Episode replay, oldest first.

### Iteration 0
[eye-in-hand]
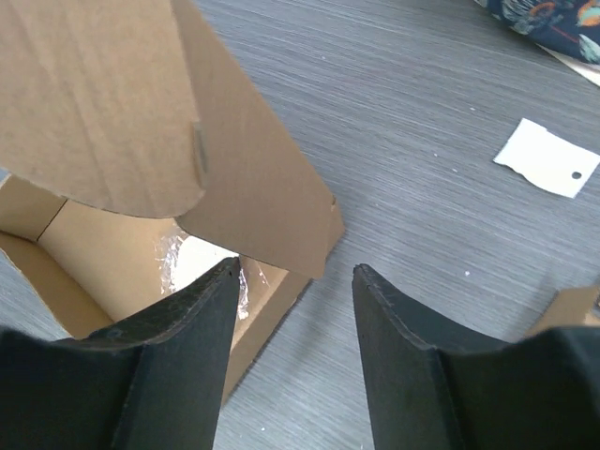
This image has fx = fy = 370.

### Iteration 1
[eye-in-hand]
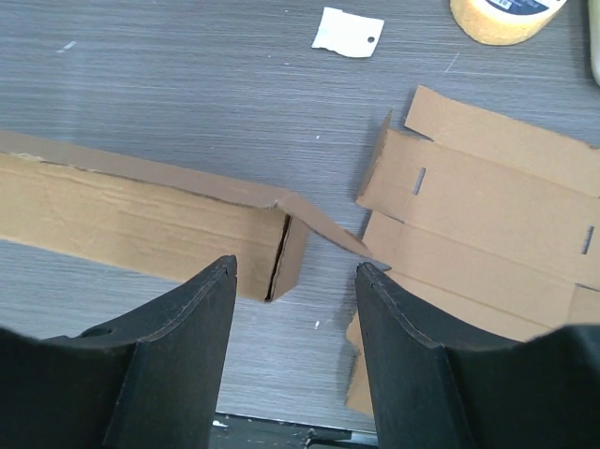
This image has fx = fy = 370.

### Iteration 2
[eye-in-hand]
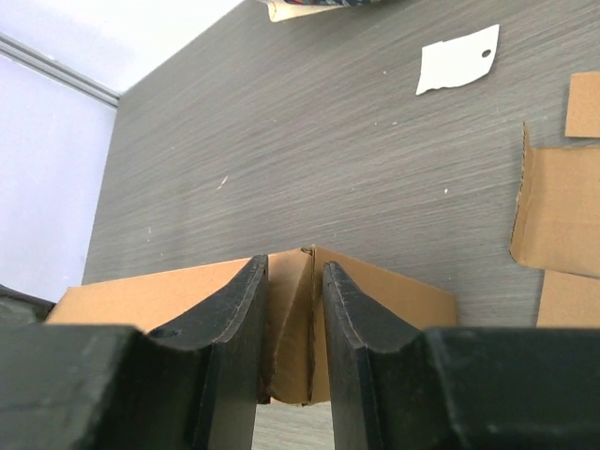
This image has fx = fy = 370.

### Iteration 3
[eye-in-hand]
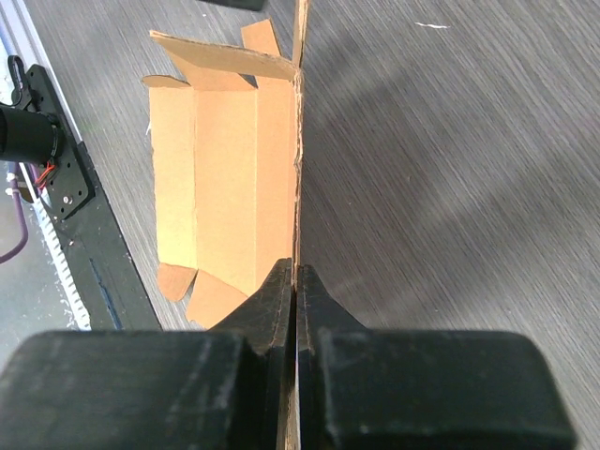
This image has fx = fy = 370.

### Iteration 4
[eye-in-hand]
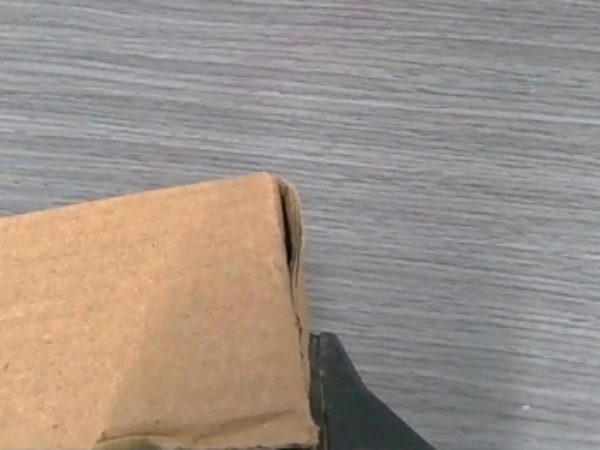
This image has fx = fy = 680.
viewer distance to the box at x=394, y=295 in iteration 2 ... 196 mm
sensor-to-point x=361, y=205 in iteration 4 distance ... 201 mm
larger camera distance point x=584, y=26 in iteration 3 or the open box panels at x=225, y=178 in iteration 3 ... The open box panels at x=225, y=178 in iteration 3
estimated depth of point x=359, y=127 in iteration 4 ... 210 mm
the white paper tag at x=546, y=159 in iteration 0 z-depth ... 304 mm
